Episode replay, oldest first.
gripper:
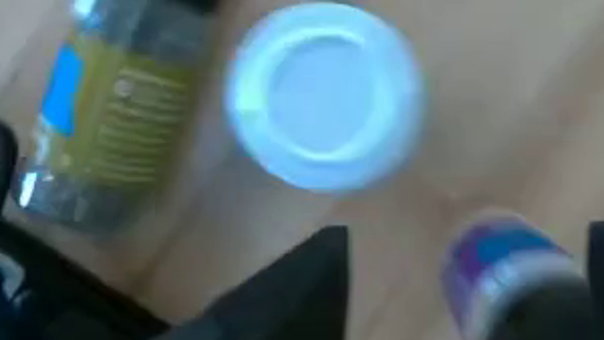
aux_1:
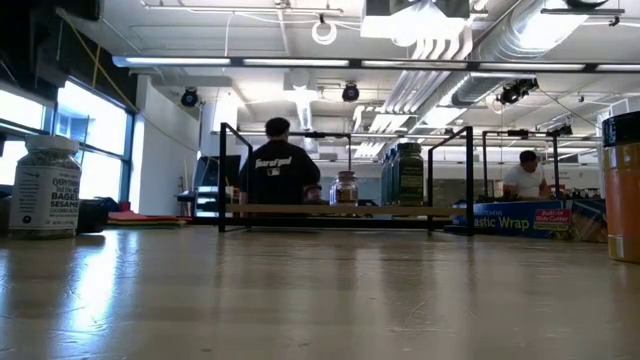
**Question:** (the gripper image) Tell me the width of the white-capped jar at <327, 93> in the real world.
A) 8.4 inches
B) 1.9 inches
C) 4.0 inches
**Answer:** B

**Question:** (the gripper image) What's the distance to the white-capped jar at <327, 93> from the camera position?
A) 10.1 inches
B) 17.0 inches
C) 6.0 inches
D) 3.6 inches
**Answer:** C

